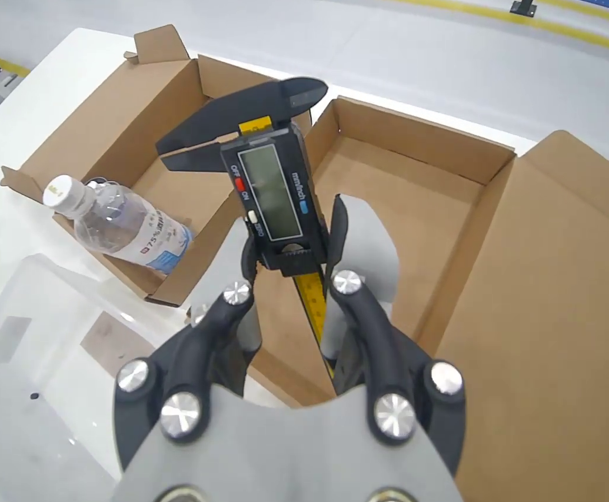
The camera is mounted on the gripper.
Prompt: How much distance lies between pixel 292,320 and the digital caliper at 270,191, point to point, in mm? Roughly is fine. Don't use digits.
Response: Two hundred forty-five millimetres

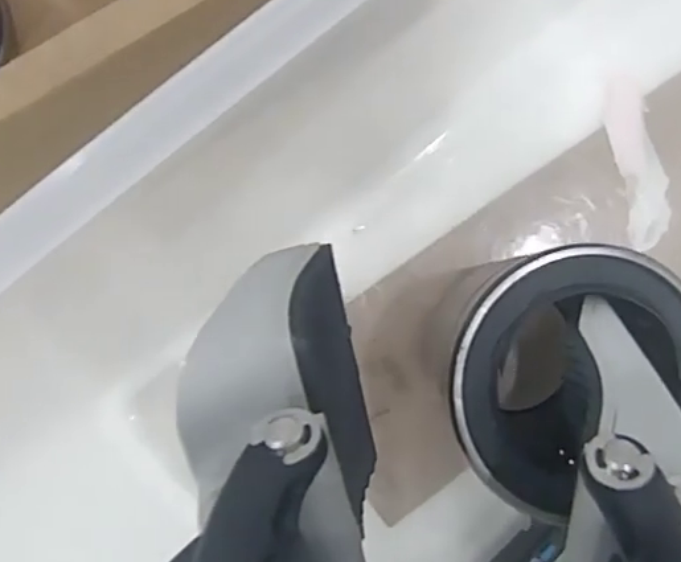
Prompt: How much distance lies between pixel 271,360 and pixel 41,487, point to point, in mm? Roughly is fine. Don't use digits.
Response: One hundred eight millimetres

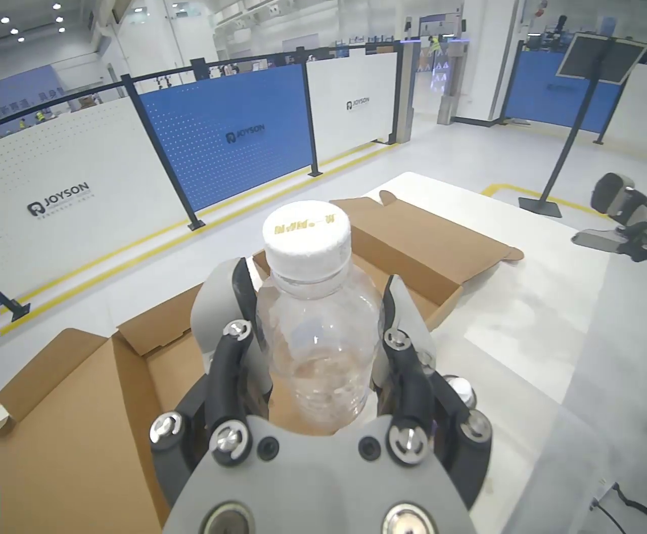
Prompt: How much distance lies between pixel 482,521 and the box floor at 177,363, point to point, in mm? Roughly is fine. Don't use digits.
Response: Four hundred fifty-nine millimetres

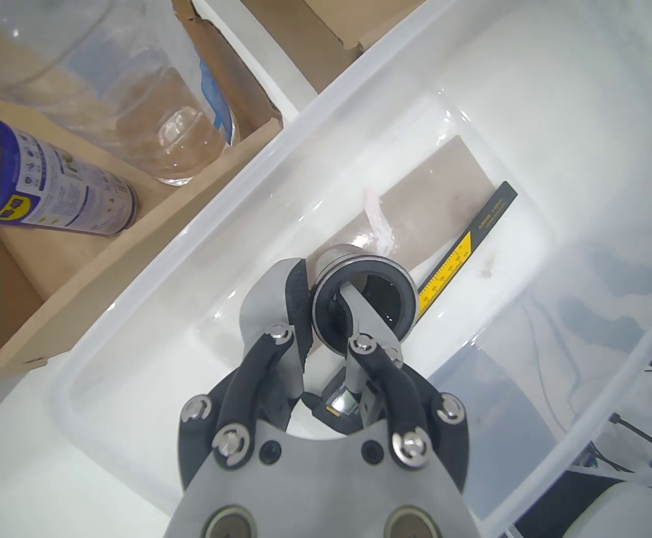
Prompt: How much distance lies between the bearing at 379,267 and pixel 120,287, point to point, in mm? Roughly is fine. Don't use digits.
Response: One hundred forty-seven millimetres

